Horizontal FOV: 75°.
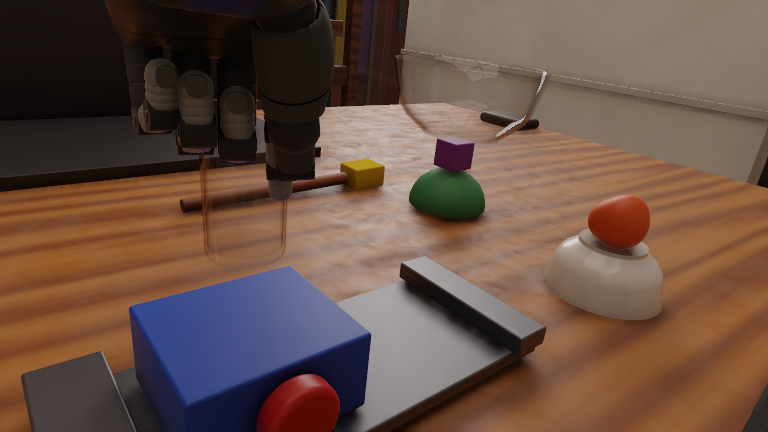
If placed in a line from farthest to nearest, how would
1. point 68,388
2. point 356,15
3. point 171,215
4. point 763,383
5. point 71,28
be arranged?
1. point 356,15
2. point 71,28
3. point 171,215
4. point 763,383
5. point 68,388

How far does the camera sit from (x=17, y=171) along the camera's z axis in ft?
1.907

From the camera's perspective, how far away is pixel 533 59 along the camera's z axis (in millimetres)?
2036

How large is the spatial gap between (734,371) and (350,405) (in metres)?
0.305

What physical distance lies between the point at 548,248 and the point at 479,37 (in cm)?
187.2

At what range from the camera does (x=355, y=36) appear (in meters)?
2.105

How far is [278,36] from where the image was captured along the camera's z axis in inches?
5.69

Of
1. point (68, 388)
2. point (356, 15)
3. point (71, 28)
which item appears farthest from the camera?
point (356, 15)

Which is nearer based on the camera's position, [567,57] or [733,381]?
[733,381]

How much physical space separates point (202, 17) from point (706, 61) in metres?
1.817

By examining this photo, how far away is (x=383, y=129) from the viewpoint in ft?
3.525

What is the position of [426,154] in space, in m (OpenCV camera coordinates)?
(0.077, -0.112, 0.910)

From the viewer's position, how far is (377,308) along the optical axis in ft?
1.275

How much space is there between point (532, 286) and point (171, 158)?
0.500 m

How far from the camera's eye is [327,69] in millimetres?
157

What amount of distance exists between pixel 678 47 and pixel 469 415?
172.4 centimetres

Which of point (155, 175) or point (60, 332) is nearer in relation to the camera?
point (60, 332)

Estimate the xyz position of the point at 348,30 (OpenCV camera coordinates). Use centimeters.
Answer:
(-14.9, -77.9, 210.0)

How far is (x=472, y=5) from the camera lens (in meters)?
2.227

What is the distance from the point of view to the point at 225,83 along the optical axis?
0.191 meters

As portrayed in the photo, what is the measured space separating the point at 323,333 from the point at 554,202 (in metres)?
0.542

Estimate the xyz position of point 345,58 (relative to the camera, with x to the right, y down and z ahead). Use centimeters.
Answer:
(-16.5, -67.7, 214.8)

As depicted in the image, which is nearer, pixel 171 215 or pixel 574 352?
pixel 574 352
